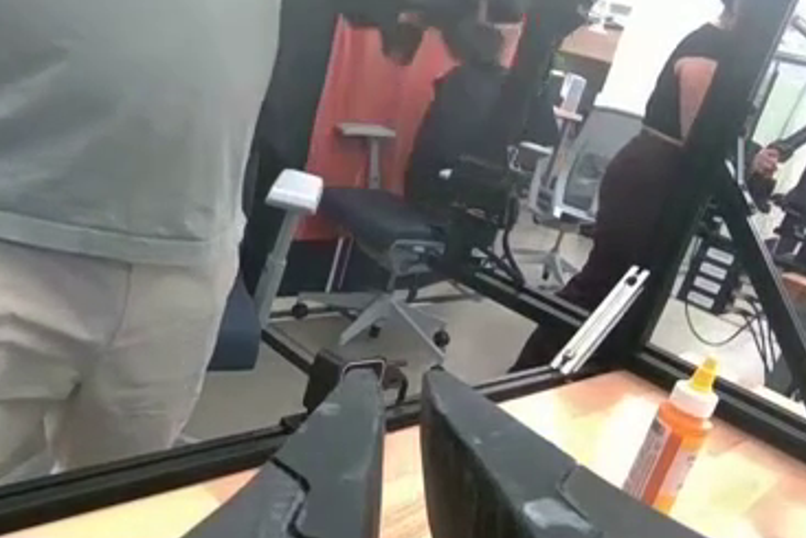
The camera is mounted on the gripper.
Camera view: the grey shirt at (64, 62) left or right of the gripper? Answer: Left
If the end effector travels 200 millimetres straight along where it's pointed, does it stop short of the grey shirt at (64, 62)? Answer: Yep
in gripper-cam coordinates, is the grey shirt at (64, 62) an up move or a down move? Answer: Up
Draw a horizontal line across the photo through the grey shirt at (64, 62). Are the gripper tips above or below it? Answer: Below
